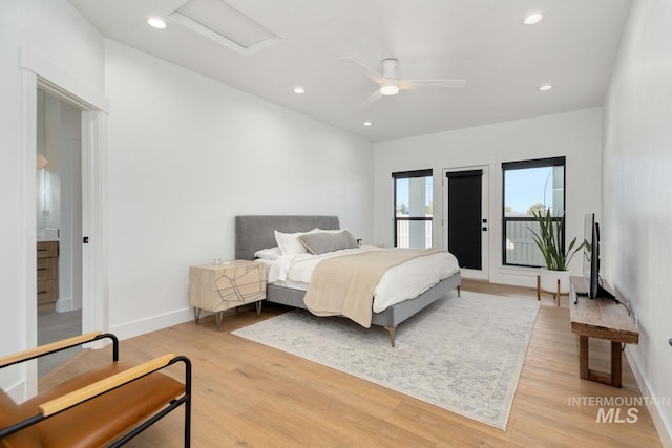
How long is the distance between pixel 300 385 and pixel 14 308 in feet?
5.88

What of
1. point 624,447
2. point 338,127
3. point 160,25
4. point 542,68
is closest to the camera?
point 624,447

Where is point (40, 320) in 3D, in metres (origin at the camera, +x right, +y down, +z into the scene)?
(-3.27, 1.07, 3.46)

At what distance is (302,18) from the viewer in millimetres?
2557

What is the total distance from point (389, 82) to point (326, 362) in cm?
267

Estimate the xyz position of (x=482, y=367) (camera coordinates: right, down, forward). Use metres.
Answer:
(1.12, 1.10, 2.39)

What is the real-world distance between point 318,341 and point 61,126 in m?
4.15

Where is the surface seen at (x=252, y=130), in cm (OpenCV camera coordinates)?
(-113, -126, 423)

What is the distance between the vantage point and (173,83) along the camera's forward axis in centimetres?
338

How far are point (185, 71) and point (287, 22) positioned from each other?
154cm

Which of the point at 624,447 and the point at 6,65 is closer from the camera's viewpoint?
the point at 624,447

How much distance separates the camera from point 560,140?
491 centimetres

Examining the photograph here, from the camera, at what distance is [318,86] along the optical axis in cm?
394

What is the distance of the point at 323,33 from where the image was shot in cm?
276

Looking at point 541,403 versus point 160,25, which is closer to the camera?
point 541,403

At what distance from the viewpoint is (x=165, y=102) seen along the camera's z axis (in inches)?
130

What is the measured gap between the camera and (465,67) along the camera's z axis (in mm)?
3396

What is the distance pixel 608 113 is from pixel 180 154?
507 cm

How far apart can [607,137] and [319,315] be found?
13.5 feet

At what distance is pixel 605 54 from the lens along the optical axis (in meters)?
3.09

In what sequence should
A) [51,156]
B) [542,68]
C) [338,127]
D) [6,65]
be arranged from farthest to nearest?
[338,127] > [51,156] > [542,68] > [6,65]

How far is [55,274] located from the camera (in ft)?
12.9

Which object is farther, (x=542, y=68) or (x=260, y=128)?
(x=260, y=128)
